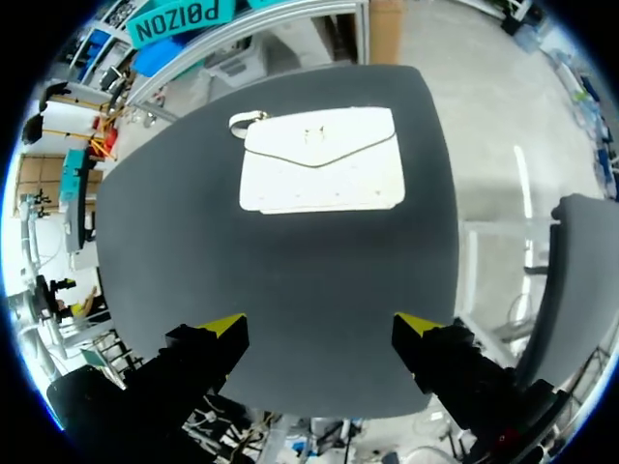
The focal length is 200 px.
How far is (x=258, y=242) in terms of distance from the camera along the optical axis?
312mm

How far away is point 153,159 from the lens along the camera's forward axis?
35.7 cm

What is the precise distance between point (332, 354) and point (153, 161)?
22.96 inches

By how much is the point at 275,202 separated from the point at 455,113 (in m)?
1.240

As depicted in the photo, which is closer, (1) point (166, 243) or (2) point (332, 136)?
(2) point (332, 136)

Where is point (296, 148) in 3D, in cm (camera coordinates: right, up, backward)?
(-2.8, 10.9, -22.4)

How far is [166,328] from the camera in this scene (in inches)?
15.29

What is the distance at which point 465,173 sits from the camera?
85.7 cm

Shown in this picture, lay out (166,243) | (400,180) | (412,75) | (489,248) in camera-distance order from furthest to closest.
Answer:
(489,248)
(166,243)
(412,75)
(400,180)

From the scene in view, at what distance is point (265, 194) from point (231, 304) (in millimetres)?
217

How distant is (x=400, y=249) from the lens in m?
0.272

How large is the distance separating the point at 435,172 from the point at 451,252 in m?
0.120

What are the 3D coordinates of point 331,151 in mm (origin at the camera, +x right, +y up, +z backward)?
(13, 101, -218)

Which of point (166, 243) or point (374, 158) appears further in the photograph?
point (166, 243)

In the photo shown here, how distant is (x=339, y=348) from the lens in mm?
300

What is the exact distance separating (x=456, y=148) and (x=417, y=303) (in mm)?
1025

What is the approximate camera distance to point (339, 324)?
11.68 inches

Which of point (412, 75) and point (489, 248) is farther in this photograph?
point (489, 248)

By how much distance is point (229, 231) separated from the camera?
1.055ft

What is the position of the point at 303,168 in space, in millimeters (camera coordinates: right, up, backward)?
(-19, 82, -226)

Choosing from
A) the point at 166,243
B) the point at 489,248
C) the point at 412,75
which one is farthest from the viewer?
the point at 489,248

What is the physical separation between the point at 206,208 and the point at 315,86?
28.8cm

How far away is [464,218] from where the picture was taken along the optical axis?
2.887 feet
